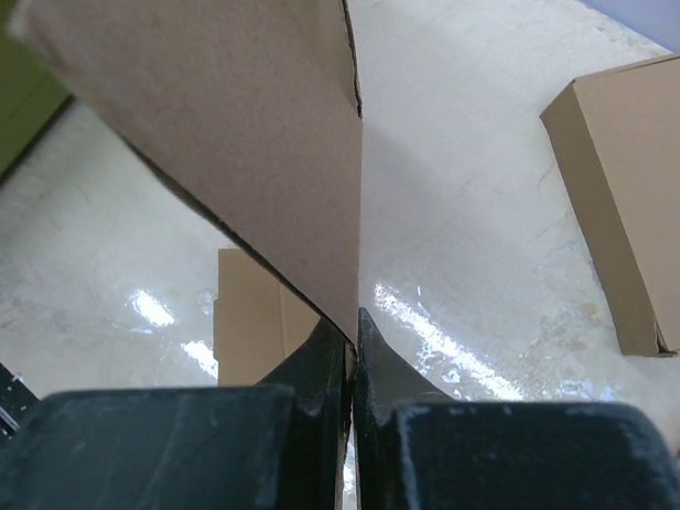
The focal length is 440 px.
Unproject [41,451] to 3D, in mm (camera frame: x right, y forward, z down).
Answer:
(-22, 31, 14)

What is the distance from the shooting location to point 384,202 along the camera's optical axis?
1.487 feet

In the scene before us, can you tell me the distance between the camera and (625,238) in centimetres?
36.6

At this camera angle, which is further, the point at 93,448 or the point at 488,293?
the point at 488,293

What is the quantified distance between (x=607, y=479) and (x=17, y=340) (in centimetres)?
56.5

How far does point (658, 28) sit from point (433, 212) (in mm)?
313

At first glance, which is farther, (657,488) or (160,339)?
(160,339)

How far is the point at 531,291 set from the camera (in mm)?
421

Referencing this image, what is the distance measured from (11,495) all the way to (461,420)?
1.25 inches

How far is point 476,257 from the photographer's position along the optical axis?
43.3 centimetres

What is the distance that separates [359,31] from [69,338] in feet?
1.512

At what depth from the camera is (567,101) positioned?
0.408m

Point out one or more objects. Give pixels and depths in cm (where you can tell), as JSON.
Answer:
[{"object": "formed brown carton", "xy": [641, 198], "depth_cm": 36.8}, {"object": "sheet", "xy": [244, 121]}]

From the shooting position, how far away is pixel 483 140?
17.99 inches

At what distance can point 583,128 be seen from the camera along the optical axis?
392 mm

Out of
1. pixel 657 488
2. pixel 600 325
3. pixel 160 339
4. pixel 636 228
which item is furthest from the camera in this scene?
pixel 160 339

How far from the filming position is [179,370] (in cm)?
43.7

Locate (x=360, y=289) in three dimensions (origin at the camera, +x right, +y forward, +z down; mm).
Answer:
(21, 437, 34)
